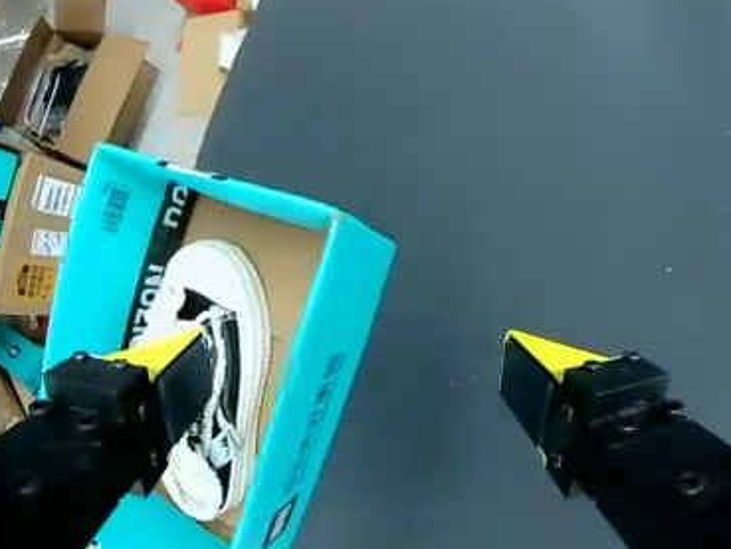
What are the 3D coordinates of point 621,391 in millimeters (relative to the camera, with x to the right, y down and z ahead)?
(49, 25, 69)

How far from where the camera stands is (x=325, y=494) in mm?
358

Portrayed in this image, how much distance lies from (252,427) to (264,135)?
0.279 meters

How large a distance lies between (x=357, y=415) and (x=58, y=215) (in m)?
1.157

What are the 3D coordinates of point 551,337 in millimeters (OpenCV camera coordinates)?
(147, 56, 311)

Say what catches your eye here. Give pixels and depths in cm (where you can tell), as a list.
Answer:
- open teal shoebox [317, 409]: 27.8 cm
- shoe [218, 337]

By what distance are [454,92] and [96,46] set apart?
5.314ft

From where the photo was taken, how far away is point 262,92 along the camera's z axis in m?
0.391

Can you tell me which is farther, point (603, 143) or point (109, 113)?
point (109, 113)

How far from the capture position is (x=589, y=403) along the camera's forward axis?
0.069 meters

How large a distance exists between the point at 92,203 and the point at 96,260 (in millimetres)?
50

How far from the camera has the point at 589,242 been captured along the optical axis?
0.304 m

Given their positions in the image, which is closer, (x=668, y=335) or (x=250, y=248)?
(x=668, y=335)

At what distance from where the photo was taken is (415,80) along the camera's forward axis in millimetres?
347

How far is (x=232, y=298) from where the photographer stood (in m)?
0.345

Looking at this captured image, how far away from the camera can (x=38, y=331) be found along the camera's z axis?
3.757ft

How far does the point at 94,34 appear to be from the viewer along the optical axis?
3.680ft

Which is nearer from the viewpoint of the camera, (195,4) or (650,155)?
(650,155)
